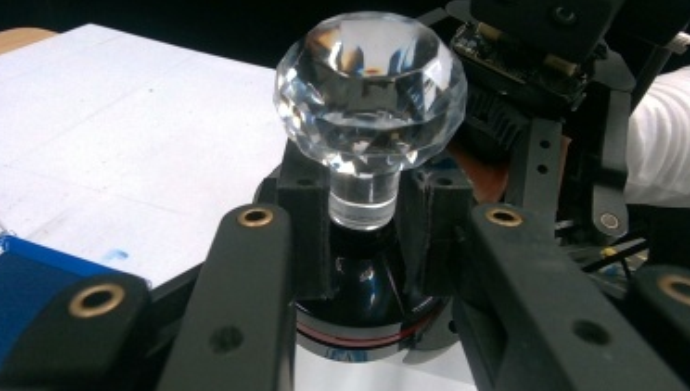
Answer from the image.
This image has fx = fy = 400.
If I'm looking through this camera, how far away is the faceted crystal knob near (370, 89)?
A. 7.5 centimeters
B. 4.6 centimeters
A
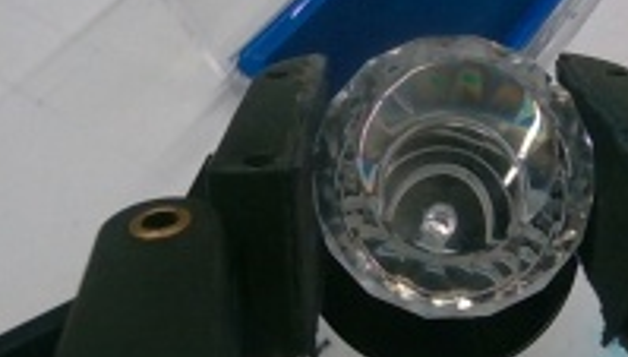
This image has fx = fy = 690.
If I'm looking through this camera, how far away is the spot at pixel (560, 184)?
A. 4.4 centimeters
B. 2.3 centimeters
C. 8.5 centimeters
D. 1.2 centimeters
C
